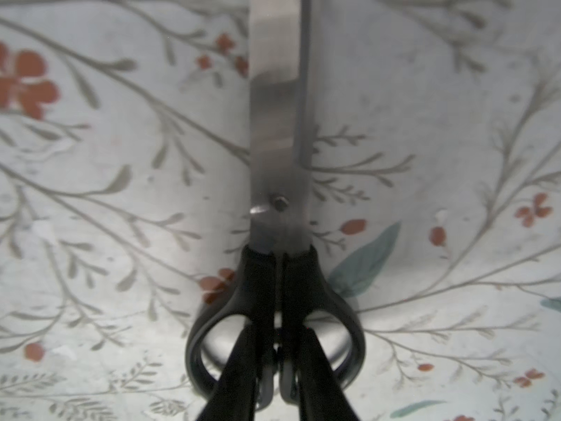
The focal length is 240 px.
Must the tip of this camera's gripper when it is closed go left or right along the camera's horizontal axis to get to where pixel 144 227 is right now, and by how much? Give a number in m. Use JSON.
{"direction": "left", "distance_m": 0.043}

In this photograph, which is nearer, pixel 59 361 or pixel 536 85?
pixel 536 85

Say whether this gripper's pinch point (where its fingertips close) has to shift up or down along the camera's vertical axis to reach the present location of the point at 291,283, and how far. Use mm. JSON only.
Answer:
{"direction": "up", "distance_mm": 27}

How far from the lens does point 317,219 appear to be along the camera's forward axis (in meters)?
0.076

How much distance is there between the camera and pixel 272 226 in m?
0.074

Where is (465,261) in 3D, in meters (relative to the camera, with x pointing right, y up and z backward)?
(0.069, -0.018, -0.088)

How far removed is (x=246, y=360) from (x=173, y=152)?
5.7 centimetres

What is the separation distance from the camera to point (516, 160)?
0.239ft

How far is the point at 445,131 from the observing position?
0.067 metres

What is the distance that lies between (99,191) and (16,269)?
0.042 m

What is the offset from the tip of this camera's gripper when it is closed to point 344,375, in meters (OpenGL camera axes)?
(0.026, -0.014, -0.001)

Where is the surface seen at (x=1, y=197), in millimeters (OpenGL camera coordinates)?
(-80, 3, -67)

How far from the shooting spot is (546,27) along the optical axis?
0.058 metres

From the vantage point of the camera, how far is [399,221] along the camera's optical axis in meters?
0.079

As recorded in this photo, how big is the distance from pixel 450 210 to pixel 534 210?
0.031 m

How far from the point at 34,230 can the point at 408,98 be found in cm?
11.5

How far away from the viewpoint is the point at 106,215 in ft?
0.233

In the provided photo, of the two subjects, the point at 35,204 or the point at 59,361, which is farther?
the point at 59,361

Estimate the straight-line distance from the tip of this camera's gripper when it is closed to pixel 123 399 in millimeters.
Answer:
80

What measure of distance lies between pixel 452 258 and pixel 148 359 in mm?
126

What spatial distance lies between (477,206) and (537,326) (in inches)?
3.02

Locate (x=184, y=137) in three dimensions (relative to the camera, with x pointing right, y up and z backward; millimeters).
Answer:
(-26, 18, -63)

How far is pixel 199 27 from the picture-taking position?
5.3 cm

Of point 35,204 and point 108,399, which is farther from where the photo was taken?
point 108,399

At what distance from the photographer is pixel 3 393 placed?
4.02 inches
